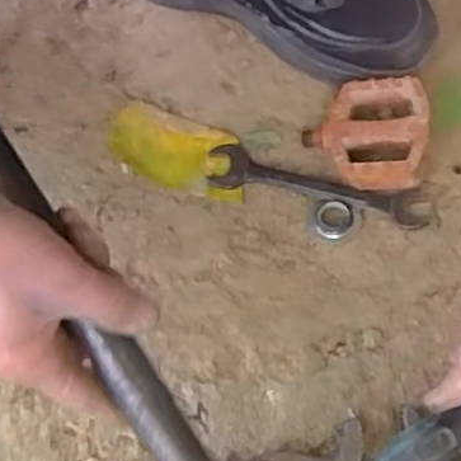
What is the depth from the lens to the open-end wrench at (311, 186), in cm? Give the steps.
Edge pixels: (212, 158), (431, 206)
Physical span across the view ≈ 16.0 cm
Span in the image = √((431 - 212)² + (206 - 158)²) = 224 px
Focal length ≈ 720 px
Depth = focal length · physical span / span in the image = 720 · 16.0 / 224 = 51.4 cm
